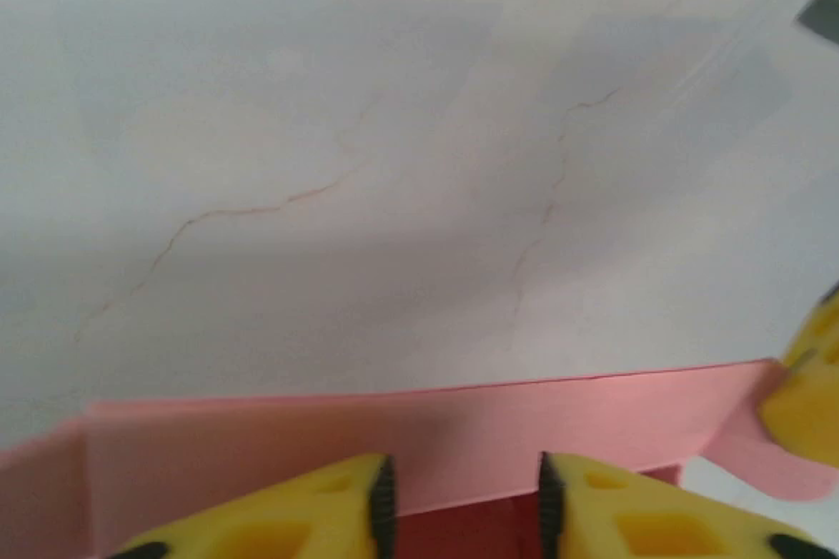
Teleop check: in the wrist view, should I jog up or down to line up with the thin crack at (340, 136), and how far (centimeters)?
1.0 cm up

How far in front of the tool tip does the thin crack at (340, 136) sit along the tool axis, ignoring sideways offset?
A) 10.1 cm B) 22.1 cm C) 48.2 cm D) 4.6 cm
B

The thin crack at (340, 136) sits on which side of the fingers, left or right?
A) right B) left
B

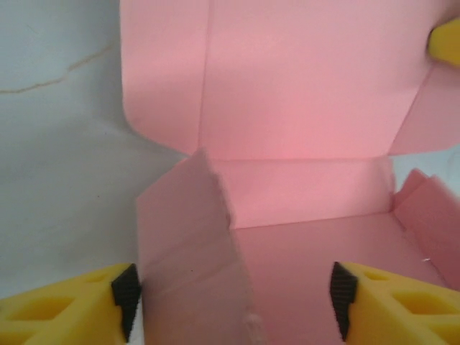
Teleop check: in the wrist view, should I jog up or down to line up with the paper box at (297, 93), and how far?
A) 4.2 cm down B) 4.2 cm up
B

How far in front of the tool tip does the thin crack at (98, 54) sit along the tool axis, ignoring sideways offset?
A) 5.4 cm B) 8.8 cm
B

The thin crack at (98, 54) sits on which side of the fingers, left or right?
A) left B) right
A

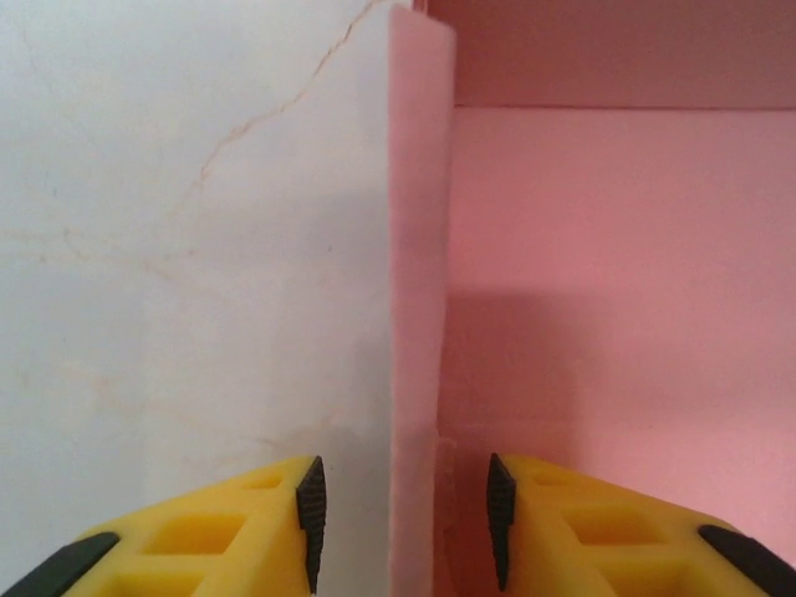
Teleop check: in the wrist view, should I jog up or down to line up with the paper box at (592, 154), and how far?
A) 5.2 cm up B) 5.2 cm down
A

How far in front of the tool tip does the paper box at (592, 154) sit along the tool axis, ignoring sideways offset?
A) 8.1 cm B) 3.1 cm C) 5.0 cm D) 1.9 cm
C

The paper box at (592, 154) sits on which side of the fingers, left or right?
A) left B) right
B

